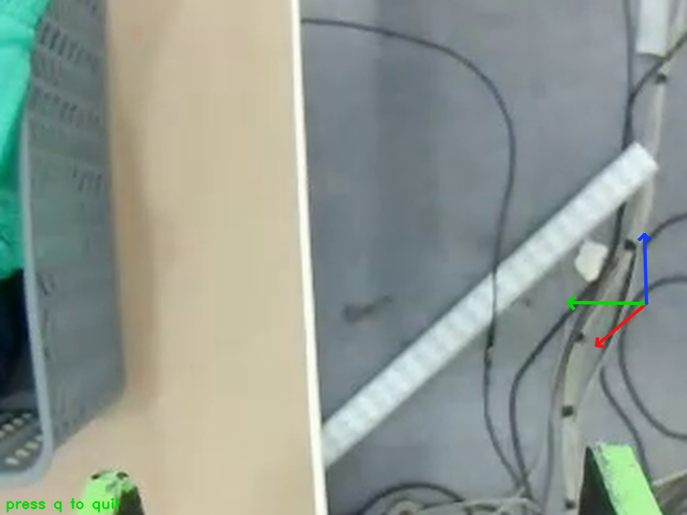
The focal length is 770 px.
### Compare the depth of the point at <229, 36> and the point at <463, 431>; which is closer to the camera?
point at <229, 36>

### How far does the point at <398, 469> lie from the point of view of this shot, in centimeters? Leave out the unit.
116.0

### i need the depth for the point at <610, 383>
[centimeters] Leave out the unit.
112.7

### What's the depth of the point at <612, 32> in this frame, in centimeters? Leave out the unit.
111.5

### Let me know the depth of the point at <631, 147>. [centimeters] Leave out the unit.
111.1

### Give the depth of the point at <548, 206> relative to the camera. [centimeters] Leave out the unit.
111.5

